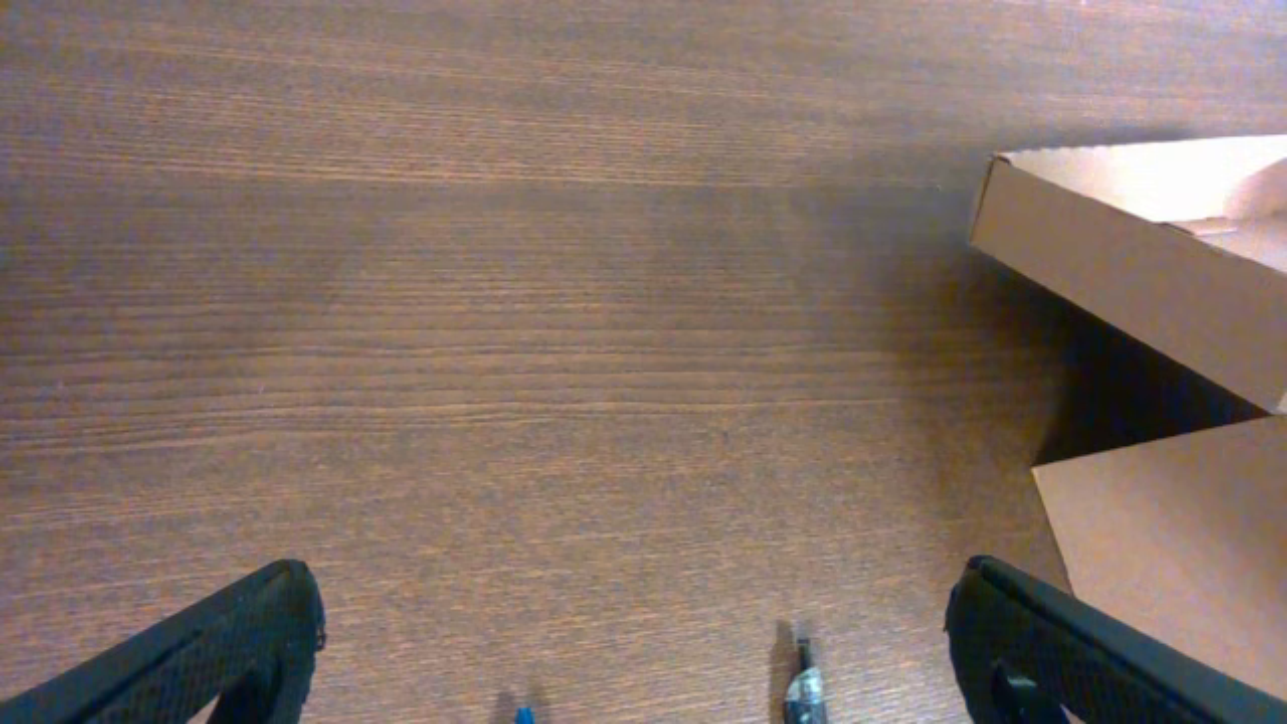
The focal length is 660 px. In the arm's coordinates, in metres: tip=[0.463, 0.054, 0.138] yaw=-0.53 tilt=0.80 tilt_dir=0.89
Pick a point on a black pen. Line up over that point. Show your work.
Black pen: at (807, 680)
Where the gripper would land: (575, 589)
Offset right in the image ≈ 0.084 m
Offset up in the image ≈ -0.030 m
Image right, in the arm's axes = (cos(yaw), sin(yaw)) = (cos(-0.53), sin(-0.53)) = (0.863, -0.506)
Image up, in the arm's axes = (-sin(yaw), cos(yaw)) = (0.506, 0.863)
Move = offset right · image right + offset up · image up = 0.084 · (0.863, -0.506) + (-0.030) · (0.506, 0.863) = (0.057, -0.068) m
Target = tip + move = (0.463, 0.054) + (0.057, -0.068) = (0.520, -0.014) m
Distance to move = √(0.057² + (-0.068)²) = 0.089 m
Lined up to begin with (within 0.02 m)? 0.089 ≥ 0.02, so no
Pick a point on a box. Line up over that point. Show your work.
Box: at (1141, 228)
Where the gripper would land: (575, 589)
Offset right in the image ≈ 0.176 m
Offset up in the image ≈ 0.116 m
Image right, in the arm's axes = (cos(yaw), sin(yaw)) = (cos(-0.53), sin(-0.53)) = (0.863, -0.506)
Image up, in the arm's axes = (-sin(yaw), cos(yaw)) = (0.506, 0.863)
Move = offset right · image right + offset up · image up = 0.176 · (0.863, -0.506) + 0.116 · (0.506, 0.863) = (0.211, 0.011) m
Target = tip + move = (0.463, 0.054) + (0.211, 0.011) = (0.674, 0.065) m
Distance to move = √(0.211² + 0.011²) = 0.211 m
Lined up to begin with (within 0.02 m)? 0.211 ≥ 0.02, so no
